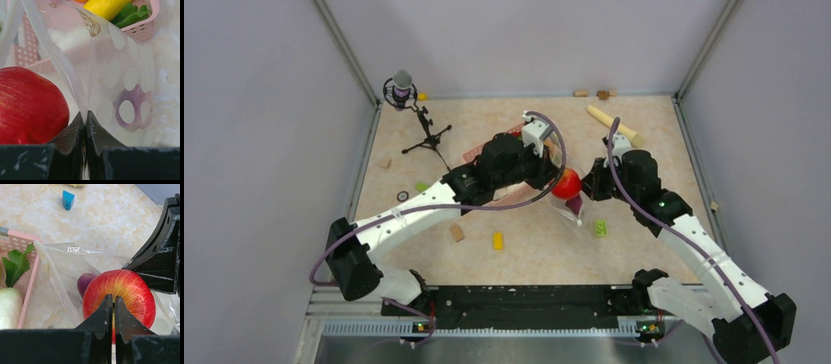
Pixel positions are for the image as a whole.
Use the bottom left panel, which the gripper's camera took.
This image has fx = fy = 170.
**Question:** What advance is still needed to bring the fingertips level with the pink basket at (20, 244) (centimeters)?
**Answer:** roughly 19.1 cm

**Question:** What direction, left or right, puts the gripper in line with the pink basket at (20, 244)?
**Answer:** left

